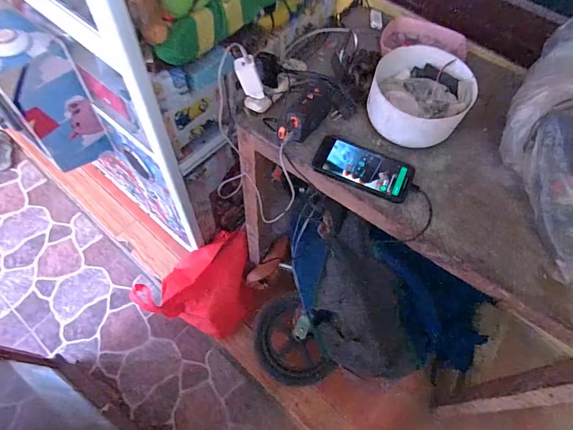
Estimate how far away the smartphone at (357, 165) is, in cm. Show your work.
Opposite edges: (317, 150), (411, 187)
Actual span across the line of sight ~ 16.7 cm
Span in the image = sqrt((411 - 317)**2 + (187 - 150)**2) = 101 px
Focal length ~ 390 px
Depth = focal length * actual span / span in the image = 390 * 16.7 / 101 = 64.5 cm
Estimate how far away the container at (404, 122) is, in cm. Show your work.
Opposite edges: (368, 95), (478, 95)
Actual span across the line of sight ~ 18.8 cm
Span in the image = 478 - 368 = 110 px
Depth = focal length * actual span / span in the image = 390 * 18.8 / 110 = 66.7 cm
